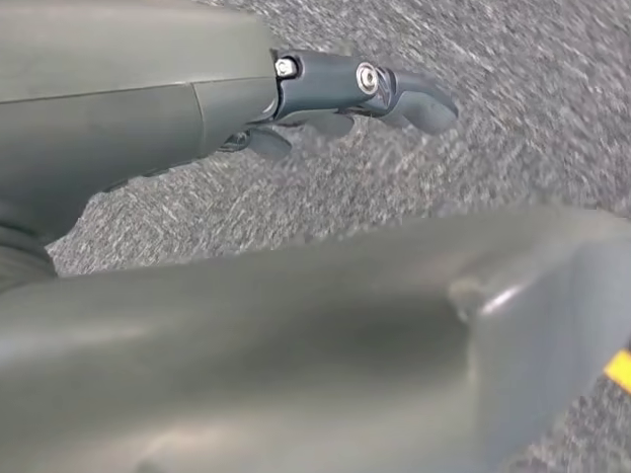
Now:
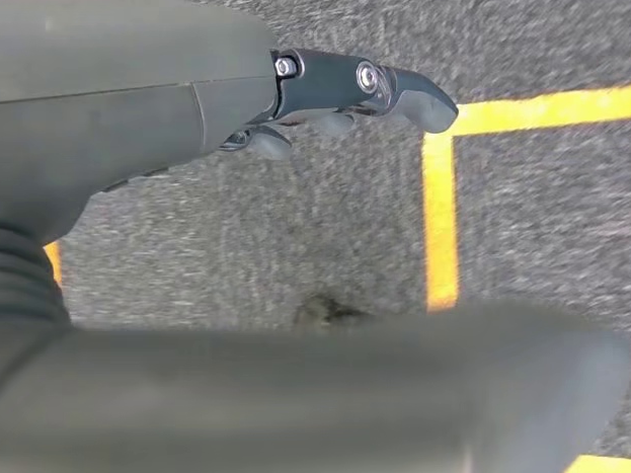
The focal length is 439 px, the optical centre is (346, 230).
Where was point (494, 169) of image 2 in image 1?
[422, 210]
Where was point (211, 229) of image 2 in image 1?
[145, 245]
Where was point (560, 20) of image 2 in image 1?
[485, 87]
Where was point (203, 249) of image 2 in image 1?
[134, 265]
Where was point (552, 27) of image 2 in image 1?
[478, 92]
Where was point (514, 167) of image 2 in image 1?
[439, 210]
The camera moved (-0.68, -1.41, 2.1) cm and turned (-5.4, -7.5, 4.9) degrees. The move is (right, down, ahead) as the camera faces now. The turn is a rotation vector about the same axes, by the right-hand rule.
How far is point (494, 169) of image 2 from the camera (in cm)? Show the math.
In image 1: (422, 210)
Lens distortion: small
Corrected for the turn = (422, 210) rotated by (5.4, 7.5, -4.9) degrees = (480, 158)
Shift in x = 480 − 494 = -14 px
Pixels from centre = 480 − 346 = 134 px
Depth = (focal length × move right − pixels from centre × move ahead) ÷ shift = (439 × (-0.68) − 134 × 2.1) ÷ (-14) = (-298.52 − 281.4) ÷ (-14) = -579.92 ÷ (-14) = 41.4 cm
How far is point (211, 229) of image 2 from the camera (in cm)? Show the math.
In image 1: (145, 245)
Lens distortion: small
Corrected for the turn = (145, 245) rotated by (5.4, 7.5, -4.9) degrees = (211, 218)
Shift in y = 218 − 229 = -11 px
Pixels from centre = 218 − 230 = -12 px
Depth = (focal length × move down − pixels from centre × move ahead) ÷ shift = (439 × (-1.41) − (-12) × 2.1) ÷ (-11) = (-618.99 − (-25.2)) ÷ (-11) = -593.79 ÷ (-11) = 54.0 cm
